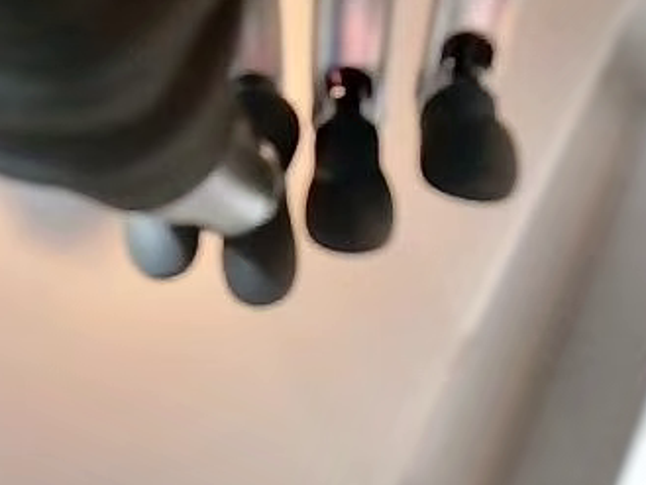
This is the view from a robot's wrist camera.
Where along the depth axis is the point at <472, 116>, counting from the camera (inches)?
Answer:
5.3
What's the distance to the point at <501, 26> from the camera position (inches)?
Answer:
5.5
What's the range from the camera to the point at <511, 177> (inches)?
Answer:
5.3
